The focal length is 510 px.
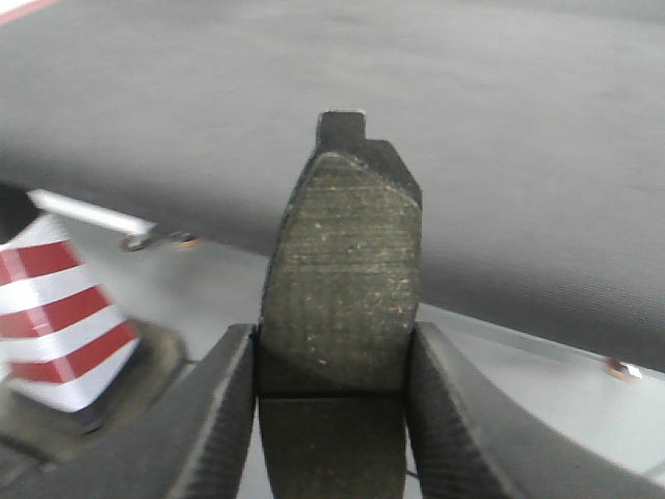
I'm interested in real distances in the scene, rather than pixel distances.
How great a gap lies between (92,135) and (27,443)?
2.837 ft

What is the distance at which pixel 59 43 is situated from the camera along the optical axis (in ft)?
2.62

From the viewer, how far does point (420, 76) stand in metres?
0.72

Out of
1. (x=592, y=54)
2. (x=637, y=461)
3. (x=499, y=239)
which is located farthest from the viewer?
(x=637, y=461)

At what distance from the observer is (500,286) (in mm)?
435

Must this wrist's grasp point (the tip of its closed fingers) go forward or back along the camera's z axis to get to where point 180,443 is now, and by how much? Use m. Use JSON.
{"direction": "back", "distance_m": 0.048}

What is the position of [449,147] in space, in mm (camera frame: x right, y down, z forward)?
(134, -97, 583)

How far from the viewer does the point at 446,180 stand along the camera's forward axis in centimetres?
53.6

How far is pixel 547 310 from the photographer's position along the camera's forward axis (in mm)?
428

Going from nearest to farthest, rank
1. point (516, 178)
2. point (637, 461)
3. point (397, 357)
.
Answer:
point (397, 357)
point (516, 178)
point (637, 461)

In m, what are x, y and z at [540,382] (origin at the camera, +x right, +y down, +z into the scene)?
(0.566, 0.406, 1.396)

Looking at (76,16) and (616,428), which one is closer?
(76,16)

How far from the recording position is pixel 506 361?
1439 mm

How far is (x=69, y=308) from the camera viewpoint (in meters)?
1.03

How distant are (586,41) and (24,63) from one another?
856 mm

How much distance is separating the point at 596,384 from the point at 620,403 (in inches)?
2.80

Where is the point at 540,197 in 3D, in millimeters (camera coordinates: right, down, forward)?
(210, -36, 516)

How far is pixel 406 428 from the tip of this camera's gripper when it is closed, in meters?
0.03

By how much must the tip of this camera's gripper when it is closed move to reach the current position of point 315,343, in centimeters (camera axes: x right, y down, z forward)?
(-0.5, 0.2, 2.8)

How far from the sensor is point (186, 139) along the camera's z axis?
0.60 meters

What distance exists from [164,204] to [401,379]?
1.551 feet

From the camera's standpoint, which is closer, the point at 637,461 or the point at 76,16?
the point at 76,16

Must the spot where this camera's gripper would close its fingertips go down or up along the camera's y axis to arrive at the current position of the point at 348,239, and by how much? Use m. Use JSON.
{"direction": "up", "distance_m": 0.028}

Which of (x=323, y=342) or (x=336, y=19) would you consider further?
(x=336, y=19)

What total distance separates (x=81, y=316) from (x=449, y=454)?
1.13m

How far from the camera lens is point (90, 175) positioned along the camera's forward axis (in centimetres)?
59.2

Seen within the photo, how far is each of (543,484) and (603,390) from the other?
1.56 m
